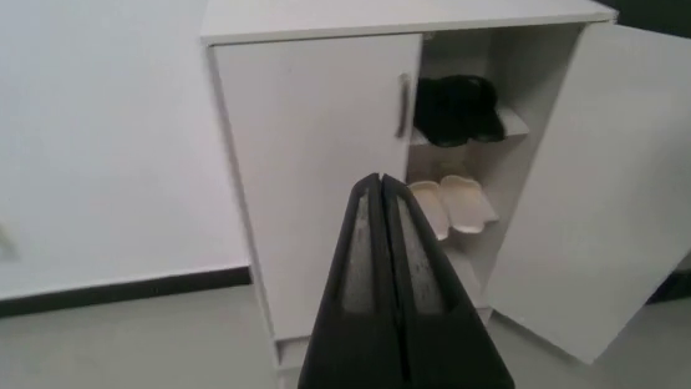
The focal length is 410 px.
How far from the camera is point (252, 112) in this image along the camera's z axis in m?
0.52

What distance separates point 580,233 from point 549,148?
169 mm

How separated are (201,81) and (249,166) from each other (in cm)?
31.5

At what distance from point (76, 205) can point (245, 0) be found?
0.65 m

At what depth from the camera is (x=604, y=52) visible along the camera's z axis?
0.56 meters

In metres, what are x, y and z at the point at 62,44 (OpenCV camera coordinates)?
(-0.485, -0.257, 0.702)

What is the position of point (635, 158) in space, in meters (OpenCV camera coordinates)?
(0.434, -0.053, 0.604)

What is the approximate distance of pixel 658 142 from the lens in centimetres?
57.6

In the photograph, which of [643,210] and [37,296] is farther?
[37,296]

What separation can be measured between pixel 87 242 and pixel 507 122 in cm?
97.4

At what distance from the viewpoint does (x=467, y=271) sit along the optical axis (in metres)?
1.02

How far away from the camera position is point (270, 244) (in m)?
0.67

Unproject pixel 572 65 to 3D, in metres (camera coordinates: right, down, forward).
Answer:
(0.330, -0.188, 0.594)

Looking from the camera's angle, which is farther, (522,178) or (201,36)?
(522,178)

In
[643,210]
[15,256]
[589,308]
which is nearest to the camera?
[643,210]

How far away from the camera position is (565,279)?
0.78 metres

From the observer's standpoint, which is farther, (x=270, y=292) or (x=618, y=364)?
(x=618, y=364)

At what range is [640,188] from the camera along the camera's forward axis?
619 millimetres

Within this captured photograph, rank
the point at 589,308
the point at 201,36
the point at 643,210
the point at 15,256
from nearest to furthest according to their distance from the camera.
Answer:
the point at 201,36
the point at 643,210
the point at 589,308
the point at 15,256

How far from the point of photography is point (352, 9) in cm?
51.7

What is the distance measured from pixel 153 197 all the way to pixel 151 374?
0.43 meters

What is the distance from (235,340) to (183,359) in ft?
0.43

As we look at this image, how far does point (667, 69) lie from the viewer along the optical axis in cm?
52.9
